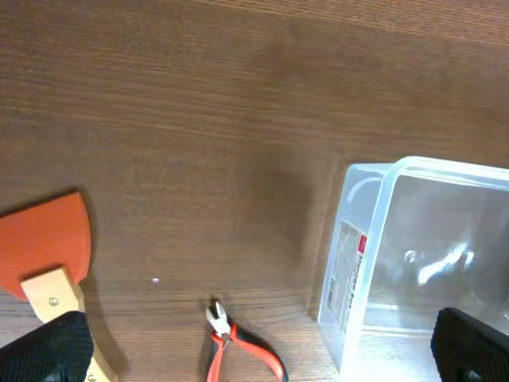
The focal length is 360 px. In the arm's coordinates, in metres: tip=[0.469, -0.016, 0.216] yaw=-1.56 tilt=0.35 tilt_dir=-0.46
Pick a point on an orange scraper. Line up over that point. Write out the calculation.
Orange scraper: at (27, 248)
Spot straight below the gripper: (221, 202)
Error right in the image ≈ -0.157 m
Error up in the image ≈ -0.034 m
Image right, in the arm's axes = (cos(yaw), sin(yaw)) = (cos(-1.56), sin(-1.56)) = (0.011, -1.000)
Image up, in the arm's axes = (-sin(yaw), cos(yaw)) = (1.000, 0.011)
Move = error right × image right + error up × image up = -0.157 × (0.011, -1.000) + (-0.034) × (1.000, 0.011) = (-0.036, 0.157) m
Target = tip + move = (0.469, -0.016) + (-0.036, 0.157) = (0.433, 0.141) m
Distance to move = √((-0.036)² + 0.157²) = 0.161 m
Already lined up (within 0.02 m)? 0.161 ≥ 0.02, so no
